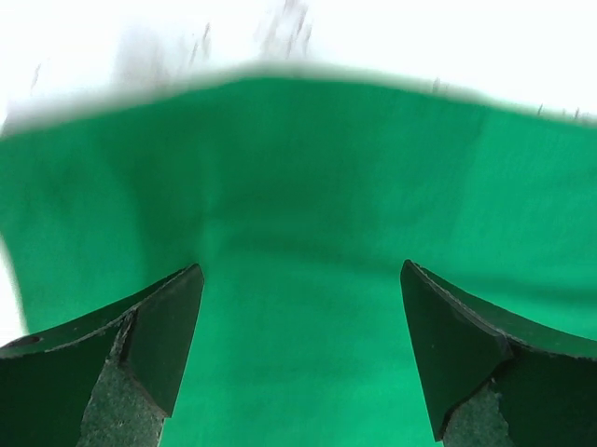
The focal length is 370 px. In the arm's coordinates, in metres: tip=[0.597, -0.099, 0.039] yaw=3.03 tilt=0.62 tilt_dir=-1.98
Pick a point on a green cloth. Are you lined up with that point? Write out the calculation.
Green cloth: at (297, 186)
Going straight down, the gripper lands at: (294, 260)
Offset right in the image: about 0.001 m
Offset up in the image: about 0.033 m
Image right, in the arm's axes = (cos(yaw), sin(yaw)) = (cos(3.03), sin(3.03)) = (-0.994, 0.111)
Image up, in the arm's axes = (-sin(yaw), cos(yaw)) = (-0.111, -0.994)
Move = offset right * image right + offset up * image up = 0.001 * (-0.994, 0.111) + 0.033 * (-0.111, -0.994) = (-0.005, -0.033) m
Goal = tip + move = (0.597, -0.099) + (-0.005, -0.033) = (0.592, -0.132) m
Distance to move = sqrt((-0.005)^2 + (-0.033)^2) = 0.033 m
Lined up (within 0.02 m)? 0.033 >= 0.02, so no
